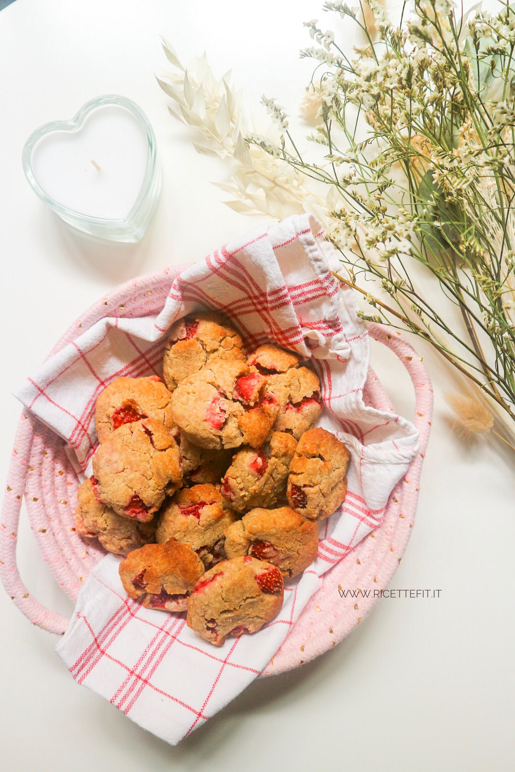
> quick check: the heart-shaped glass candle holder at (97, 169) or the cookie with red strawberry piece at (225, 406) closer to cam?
the cookie with red strawberry piece
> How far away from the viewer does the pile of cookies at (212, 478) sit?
39.5 centimetres
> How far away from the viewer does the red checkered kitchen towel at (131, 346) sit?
39.8 centimetres
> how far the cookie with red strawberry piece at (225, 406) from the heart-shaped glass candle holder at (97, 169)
19.8 centimetres
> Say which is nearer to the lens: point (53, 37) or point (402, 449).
point (402, 449)
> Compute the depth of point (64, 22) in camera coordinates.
45.7 centimetres
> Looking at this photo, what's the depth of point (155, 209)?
43.9 centimetres
